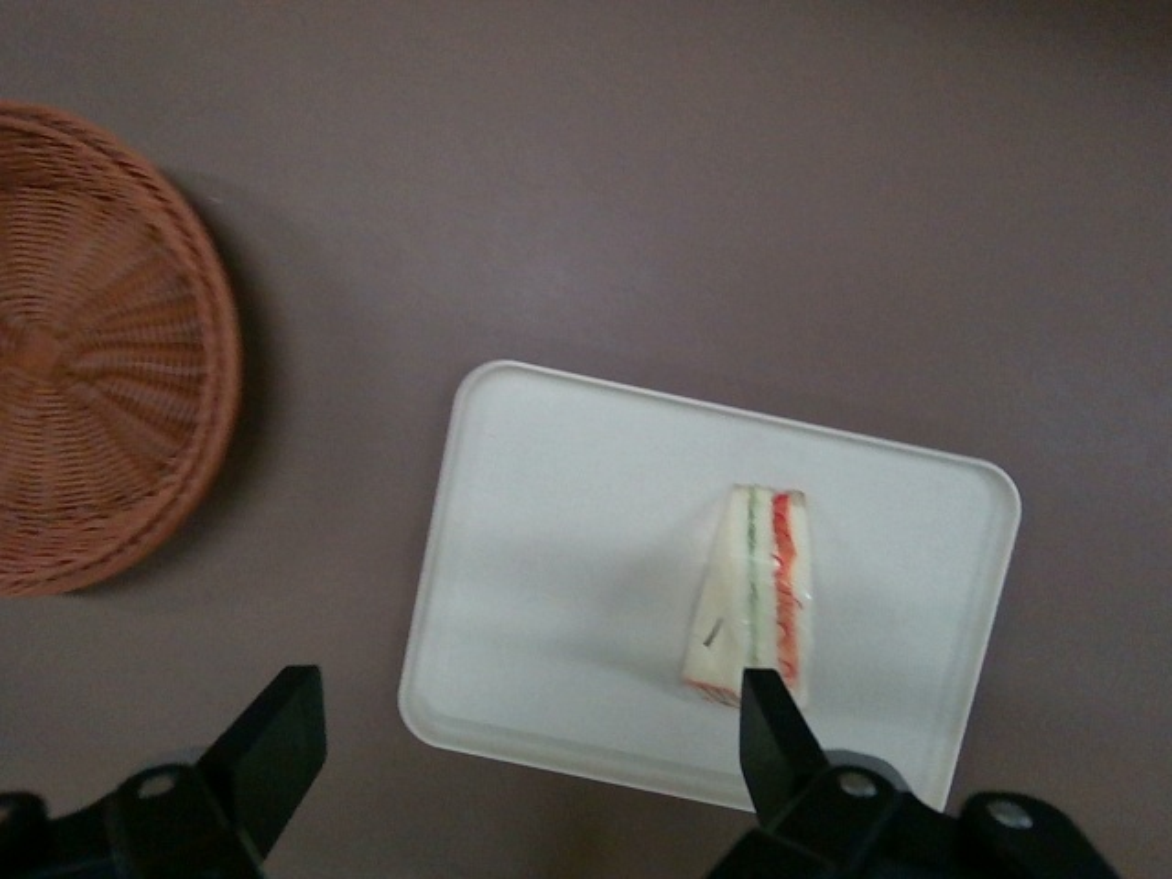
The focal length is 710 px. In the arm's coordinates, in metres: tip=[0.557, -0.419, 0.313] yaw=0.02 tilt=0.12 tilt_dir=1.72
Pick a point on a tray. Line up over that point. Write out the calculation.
Tray: pixel (583, 486)
Where the gripper would land: (577, 507)
Gap right in the image ≈ 0.004 m
Gap up in the image ≈ 0.015 m
Image right, in the arm's axes = (cos(yaw), sin(yaw)) = (cos(0.02), sin(0.02)) = (1.000, 0.020)
Image up, in the arm's axes = (-sin(yaw), cos(yaw)) = (-0.020, 1.000)
Move = gap right × image right + gap up × image up = 0.004 × (1.000, 0.020) + 0.015 × (-0.020, 1.000) = (0.004, 0.015) m
Goal = tip + move = (0.557, -0.419) + (0.004, 0.015) = (0.561, -0.404) m
Length of the move = √(0.004² + 0.015²) = 0.016 m
Lined up already (within 0.02 m)? 0.016 < 0.02, so yes
